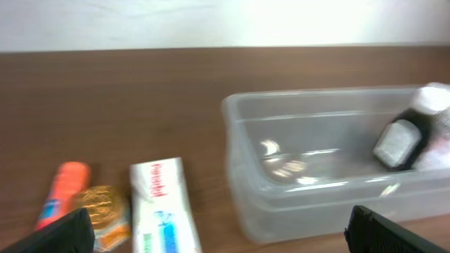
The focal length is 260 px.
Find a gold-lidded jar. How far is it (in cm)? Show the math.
Position in the image: (105, 204)
Edges: (91, 187), (120, 244)
Size in the image = sqrt((120 - 91)^2 + (244 - 187)^2) = 64 px
Real size: about 6.1 cm
Depth = focal length * real size / size in the image = 260 * 6.1 / 64 = 24.8 cm
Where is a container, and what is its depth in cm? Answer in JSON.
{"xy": [313, 127], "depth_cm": 33.7}
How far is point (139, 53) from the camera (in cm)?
57.1
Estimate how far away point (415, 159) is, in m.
0.34
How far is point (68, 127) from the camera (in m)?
0.37
